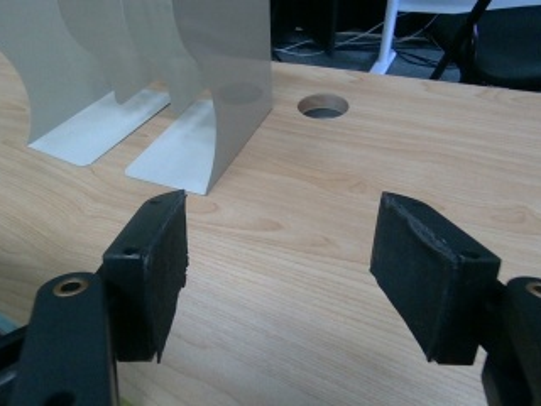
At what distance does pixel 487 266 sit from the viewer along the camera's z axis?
0.07m

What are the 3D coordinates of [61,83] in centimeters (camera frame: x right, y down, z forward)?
(-21.2, -12.1, 35.6)

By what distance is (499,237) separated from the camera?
0.24 meters

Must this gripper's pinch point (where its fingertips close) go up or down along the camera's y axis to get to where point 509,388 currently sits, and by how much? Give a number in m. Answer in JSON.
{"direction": "down", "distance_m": 0.024}

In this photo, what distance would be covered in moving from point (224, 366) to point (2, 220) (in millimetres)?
214

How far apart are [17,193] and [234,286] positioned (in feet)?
0.69

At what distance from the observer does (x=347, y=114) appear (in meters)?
0.35

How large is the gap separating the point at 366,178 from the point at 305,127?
0.08 metres

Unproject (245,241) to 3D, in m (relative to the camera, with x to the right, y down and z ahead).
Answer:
(-0.017, 0.025, 0.244)

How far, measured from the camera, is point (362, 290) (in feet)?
0.70

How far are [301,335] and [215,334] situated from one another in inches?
1.83

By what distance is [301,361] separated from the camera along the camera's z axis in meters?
0.19

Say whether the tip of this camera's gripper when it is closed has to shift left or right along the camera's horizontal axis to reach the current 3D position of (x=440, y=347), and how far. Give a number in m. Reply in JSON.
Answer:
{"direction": "right", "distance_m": 0.033}

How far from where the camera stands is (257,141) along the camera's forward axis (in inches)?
12.90

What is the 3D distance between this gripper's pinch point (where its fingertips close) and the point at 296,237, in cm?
13.4

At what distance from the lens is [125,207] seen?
27.4 centimetres

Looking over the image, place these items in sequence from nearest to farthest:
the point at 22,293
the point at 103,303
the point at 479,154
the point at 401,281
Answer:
the point at 103,303
the point at 401,281
the point at 22,293
the point at 479,154

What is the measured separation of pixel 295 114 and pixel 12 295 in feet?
0.89

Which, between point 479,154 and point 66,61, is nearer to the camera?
point 479,154

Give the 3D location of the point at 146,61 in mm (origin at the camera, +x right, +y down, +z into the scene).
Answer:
(-126, -143, 362)

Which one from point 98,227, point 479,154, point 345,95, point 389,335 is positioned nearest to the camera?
point 389,335

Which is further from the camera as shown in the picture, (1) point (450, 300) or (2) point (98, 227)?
(2) point (98, 227)

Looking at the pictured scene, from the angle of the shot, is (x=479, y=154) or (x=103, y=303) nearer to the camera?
(x=103, y=303)

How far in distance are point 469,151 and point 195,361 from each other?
0.26 metres

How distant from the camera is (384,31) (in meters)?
1.66

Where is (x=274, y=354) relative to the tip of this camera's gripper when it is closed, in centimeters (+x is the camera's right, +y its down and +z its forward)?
(0.1, 7.1, 7.6)

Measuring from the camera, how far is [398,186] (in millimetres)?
275
